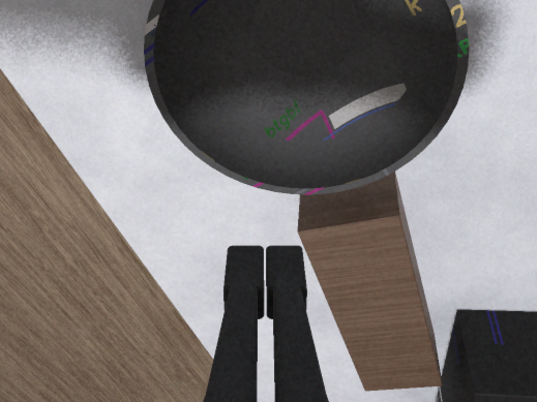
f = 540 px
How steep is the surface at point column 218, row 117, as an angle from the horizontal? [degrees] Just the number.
54
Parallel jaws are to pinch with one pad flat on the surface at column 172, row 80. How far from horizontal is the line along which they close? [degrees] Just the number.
18
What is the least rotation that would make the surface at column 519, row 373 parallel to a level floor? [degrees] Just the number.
90
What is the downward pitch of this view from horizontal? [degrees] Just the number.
47
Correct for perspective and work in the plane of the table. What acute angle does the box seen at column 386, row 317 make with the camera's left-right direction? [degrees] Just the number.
71
